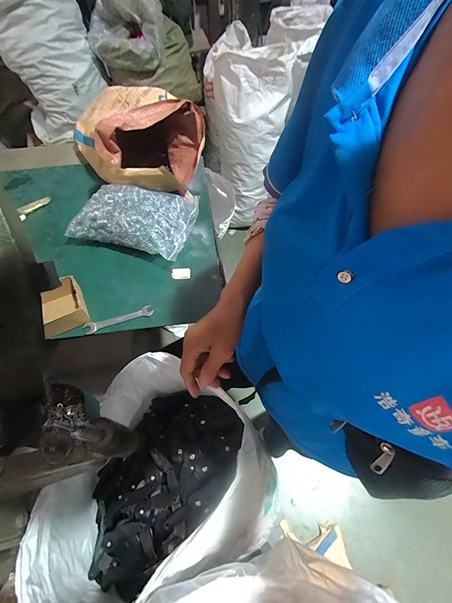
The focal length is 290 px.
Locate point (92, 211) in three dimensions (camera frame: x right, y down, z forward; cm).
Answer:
(-29.4, -20.0, 64.0)

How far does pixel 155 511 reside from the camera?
51.5 centimetres

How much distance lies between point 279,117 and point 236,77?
23.0cm

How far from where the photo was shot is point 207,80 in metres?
1.52

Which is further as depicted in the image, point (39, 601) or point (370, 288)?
point (39, 601)

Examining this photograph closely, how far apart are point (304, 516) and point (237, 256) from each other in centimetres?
134.0

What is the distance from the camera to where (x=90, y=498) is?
571mm

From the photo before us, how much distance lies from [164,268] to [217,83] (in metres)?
0.96

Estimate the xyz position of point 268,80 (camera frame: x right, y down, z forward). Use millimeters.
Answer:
(161, -837, 1100)

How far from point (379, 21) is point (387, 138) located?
5.6 cm

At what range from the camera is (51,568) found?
43.2cm

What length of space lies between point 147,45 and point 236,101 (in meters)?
0.45

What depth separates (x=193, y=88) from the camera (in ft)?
5.48

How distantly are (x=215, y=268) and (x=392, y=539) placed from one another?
1.12 metres

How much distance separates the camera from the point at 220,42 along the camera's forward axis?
1.37m

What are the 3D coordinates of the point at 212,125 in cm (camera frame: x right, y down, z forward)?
(-8.2, -107.0, 176.0)

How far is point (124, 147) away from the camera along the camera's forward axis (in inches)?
26.83

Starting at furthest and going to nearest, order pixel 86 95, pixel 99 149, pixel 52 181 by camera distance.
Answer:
pixel 86 95
pixel 52 181
pixel 99 149

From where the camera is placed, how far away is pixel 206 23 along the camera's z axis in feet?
4.98

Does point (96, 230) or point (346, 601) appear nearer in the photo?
point (346, 601)

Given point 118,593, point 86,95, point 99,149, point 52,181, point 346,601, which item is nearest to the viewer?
point 346,601

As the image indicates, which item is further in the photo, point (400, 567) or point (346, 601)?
point (400, 567)

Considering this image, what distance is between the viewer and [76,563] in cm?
48.9
